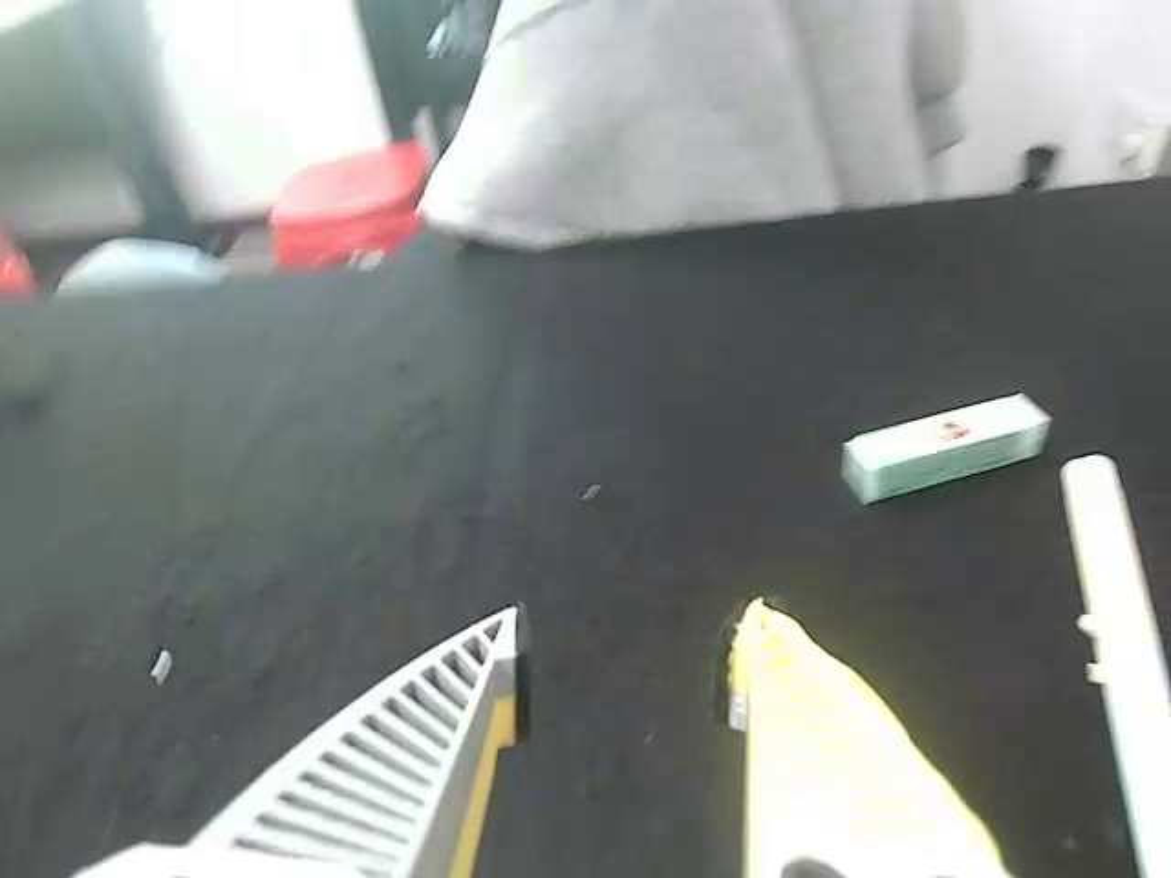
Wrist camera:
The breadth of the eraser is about 2.1 cm.
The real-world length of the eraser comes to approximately 6.5 cm.
